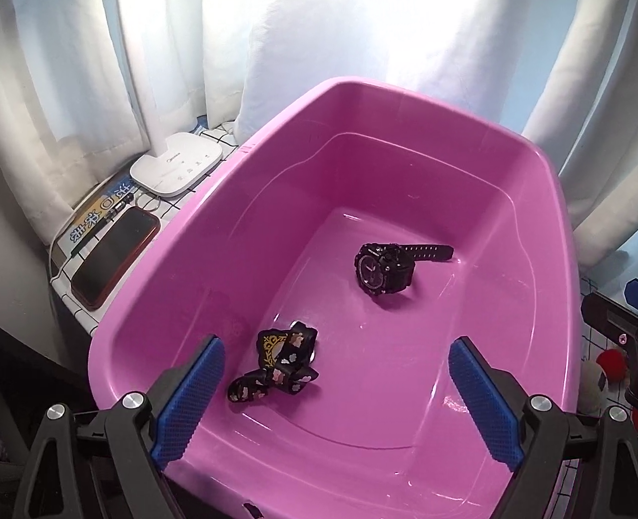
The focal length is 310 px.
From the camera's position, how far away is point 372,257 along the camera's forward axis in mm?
316

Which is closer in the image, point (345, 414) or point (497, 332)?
point (497, 332)

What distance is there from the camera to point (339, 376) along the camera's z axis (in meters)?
0.294

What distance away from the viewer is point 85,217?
0.398m

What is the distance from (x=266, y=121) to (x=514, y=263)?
337 mm

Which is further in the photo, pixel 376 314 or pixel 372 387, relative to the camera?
pixel 376 314

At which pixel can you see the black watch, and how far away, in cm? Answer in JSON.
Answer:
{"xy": [385, 268], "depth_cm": 30.6}

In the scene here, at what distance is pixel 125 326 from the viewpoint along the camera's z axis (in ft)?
0.431

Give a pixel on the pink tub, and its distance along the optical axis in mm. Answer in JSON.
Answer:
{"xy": [555, 199], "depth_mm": 195}

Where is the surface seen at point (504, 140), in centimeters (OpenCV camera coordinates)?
(18.4, -11.9, 24.9)

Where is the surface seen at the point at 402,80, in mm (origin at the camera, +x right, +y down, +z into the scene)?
(92, -204, 296)

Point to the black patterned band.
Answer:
[283,362]

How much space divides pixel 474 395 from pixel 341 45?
39.6 cm

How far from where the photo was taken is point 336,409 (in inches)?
10.81

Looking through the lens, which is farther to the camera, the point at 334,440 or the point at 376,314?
the point at 376,314

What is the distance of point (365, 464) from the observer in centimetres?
24.4

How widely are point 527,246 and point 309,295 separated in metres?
0.232

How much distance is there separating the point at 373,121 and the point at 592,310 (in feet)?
0.894

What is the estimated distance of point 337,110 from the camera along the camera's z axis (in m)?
0.290

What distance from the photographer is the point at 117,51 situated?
0.285m
